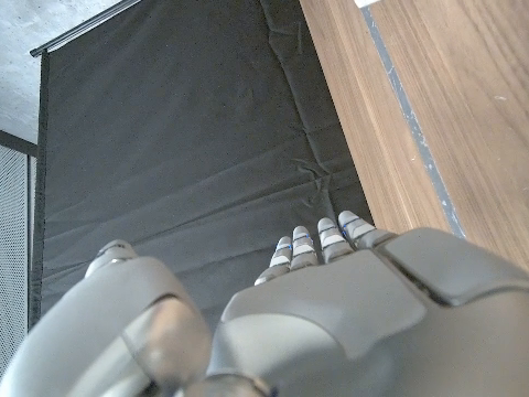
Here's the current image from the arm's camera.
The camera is 5.8 inches above the tabletop.
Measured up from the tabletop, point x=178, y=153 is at 15.9 inches.
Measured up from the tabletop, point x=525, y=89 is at 0.0 inches.
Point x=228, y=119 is 10.1 inches above the tabletop.
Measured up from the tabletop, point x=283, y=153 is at 5.7 inches.
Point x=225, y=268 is 13.1 inches above the tabletop.
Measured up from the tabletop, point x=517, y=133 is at 0.0 inches.
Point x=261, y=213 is 8.9 inches above the tabletop.
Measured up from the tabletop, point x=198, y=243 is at 15.3 inches.
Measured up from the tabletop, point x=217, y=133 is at 11.5 inches.
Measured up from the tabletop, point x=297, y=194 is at 5.4 inches.
